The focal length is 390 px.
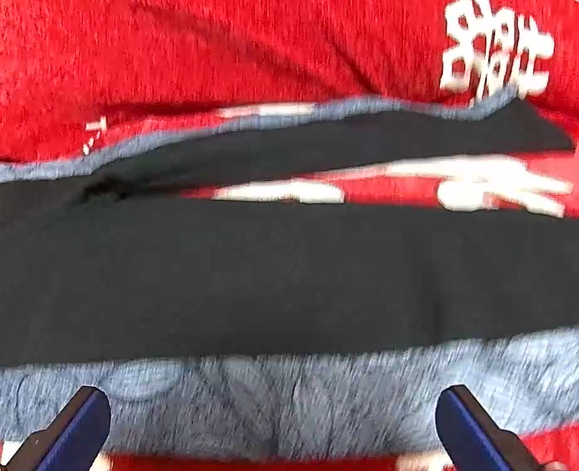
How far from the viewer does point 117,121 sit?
18.82 inches

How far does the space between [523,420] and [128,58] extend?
0.533 m

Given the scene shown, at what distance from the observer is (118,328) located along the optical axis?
0.216m

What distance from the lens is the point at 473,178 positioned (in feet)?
1.123

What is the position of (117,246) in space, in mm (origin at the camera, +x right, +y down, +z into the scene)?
(-126, 6, 266)

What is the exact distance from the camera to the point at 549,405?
0.165 meters

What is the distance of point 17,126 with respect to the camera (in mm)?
447

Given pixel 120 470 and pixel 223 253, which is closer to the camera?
pixel 120 470

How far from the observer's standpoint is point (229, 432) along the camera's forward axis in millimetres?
171

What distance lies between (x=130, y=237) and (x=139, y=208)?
3.2 cm

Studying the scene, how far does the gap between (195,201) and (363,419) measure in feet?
0.669

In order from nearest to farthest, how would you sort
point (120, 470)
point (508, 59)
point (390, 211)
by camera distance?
point (120, 470) < point (390, 211) < point (508, 59)

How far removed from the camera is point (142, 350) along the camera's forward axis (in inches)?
8.05

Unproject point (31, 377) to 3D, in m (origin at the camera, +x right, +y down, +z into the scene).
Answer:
(-0.161, 0.084, 0.190)

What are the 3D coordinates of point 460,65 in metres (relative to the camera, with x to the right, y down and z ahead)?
(0.217, -0.221, 0.426)

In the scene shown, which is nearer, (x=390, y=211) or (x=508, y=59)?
(x=390, y=211)

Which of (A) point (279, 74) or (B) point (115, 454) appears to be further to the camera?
(A) point (279, 74)

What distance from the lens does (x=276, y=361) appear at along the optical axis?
0.650 feet

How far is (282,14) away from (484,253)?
0.345 metres

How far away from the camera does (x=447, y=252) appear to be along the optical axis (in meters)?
0.249

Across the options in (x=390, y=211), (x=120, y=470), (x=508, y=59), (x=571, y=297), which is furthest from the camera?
(x=508, y=59)

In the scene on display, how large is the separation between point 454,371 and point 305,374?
0.082 meters

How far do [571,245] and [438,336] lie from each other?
0.510 feet
